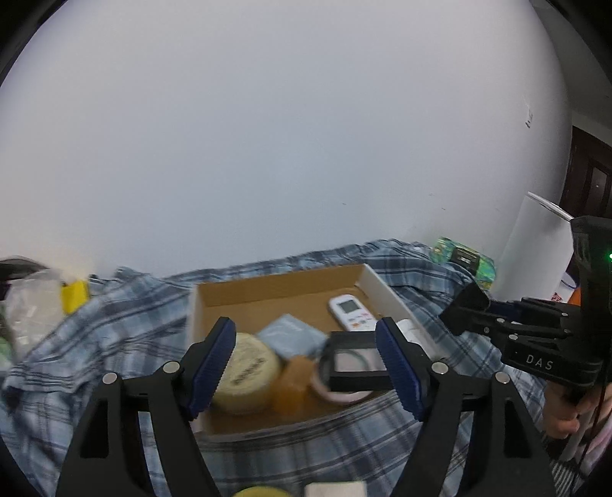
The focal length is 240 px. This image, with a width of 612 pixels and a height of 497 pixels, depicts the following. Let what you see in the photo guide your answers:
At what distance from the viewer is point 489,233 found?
29.52 inches

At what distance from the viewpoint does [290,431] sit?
0.531 feet

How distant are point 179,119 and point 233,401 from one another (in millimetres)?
317

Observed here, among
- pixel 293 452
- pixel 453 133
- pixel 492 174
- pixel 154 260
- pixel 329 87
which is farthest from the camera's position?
pixel 492 174

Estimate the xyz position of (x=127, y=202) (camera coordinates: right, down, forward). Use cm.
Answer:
(-24.9, -7.8, 25.1)

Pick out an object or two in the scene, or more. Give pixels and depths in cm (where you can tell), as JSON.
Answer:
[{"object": "pinkish ring", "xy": [337, 396]}, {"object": "round cream tin", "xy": [247, 373], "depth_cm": 16.9}, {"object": "amber block", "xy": [293, 384], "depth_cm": 15.5}, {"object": "white remote", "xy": [352, 314], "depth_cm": 28.2}]

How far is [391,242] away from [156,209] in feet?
1.360

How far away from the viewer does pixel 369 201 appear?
0.422 meters

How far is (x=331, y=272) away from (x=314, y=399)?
0.173 meters

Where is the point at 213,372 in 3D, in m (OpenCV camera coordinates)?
(-0.034, 0.042, 0.075)

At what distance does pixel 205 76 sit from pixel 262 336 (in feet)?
1.059

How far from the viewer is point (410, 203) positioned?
18.49 inches

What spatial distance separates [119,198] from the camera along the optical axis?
243 millimetres

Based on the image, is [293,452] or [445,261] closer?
[293,452]

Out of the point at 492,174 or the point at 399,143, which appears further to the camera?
the point at 492,174

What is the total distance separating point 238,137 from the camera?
276 millimetres

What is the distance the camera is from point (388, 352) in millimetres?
90

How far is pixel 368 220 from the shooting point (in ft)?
1.462
